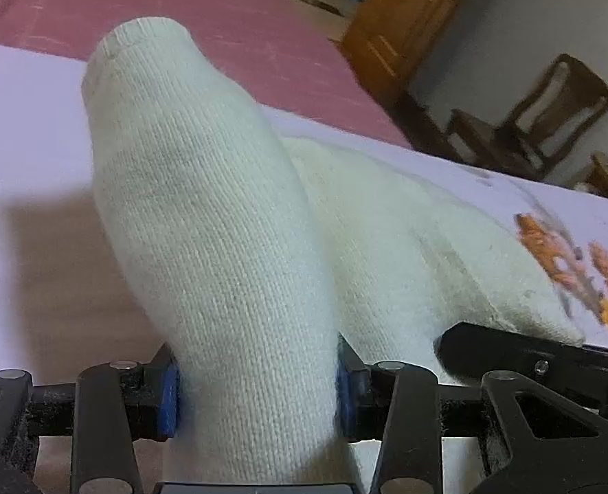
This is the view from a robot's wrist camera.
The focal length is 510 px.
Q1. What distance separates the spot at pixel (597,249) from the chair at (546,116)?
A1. 2.05 metres

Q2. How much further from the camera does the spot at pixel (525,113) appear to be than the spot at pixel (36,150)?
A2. 2.28 metres

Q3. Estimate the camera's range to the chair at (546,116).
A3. 2.43 metres

